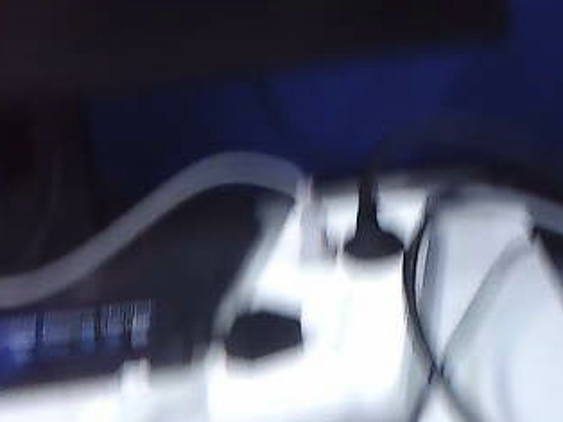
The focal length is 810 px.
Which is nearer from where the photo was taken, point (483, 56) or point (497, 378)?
point (497, 378)

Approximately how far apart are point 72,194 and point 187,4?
16.2cm

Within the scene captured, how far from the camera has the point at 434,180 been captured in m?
0.64

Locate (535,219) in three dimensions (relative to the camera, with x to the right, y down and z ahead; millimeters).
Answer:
(172, 7, 543)

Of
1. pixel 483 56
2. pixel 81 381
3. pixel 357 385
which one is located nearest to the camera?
pixel 357 385

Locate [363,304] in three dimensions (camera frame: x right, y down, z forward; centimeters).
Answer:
(4.3, 4.9, 43.6)

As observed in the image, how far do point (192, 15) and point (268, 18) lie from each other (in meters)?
0.04

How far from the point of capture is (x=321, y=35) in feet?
1.49

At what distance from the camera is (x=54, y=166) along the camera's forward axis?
53.4 centimetres

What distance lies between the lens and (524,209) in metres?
0.56

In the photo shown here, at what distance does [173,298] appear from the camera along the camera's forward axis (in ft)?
1.72

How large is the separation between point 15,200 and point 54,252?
0.136 feet

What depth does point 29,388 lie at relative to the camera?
475mm

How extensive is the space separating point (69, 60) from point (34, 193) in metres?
0.12

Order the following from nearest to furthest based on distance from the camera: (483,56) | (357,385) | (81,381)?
(357,385), (81,381), (483,56)

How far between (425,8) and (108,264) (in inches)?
10.96

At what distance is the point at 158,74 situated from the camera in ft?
1.53

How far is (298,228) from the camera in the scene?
21.14 inches

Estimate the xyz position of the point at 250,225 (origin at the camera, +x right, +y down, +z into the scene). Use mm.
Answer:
(-22, 10, 598)

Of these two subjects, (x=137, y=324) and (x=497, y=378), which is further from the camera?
(x=137, y=324)

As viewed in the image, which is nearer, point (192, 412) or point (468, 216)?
point (192, 412)

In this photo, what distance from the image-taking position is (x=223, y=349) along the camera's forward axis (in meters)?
0.41

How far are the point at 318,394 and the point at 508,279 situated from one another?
0.16 meters
